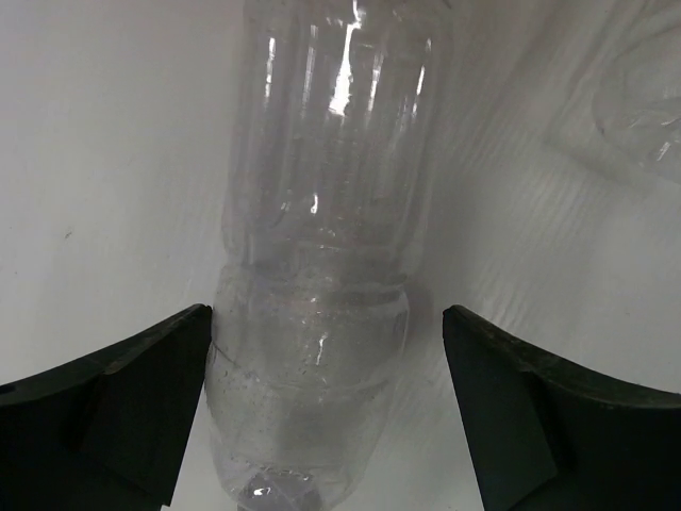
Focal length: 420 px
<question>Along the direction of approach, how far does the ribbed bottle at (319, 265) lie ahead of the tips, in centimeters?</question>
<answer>Around 1.5 centimeters to go.</answer>
